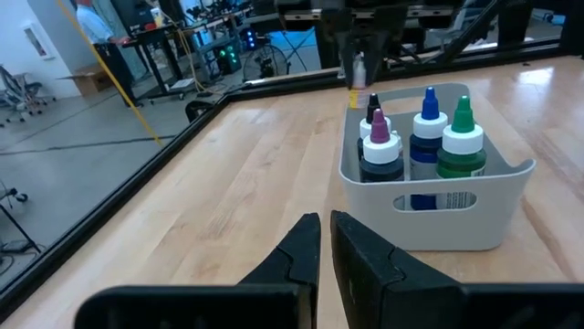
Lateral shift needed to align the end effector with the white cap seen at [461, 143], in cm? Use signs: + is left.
-11.1
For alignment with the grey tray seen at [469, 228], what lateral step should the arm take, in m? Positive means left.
-0.127
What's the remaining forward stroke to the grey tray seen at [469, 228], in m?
0.105
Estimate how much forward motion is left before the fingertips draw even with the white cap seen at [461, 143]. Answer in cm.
11.0
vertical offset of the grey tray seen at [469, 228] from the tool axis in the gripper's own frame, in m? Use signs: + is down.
0.069
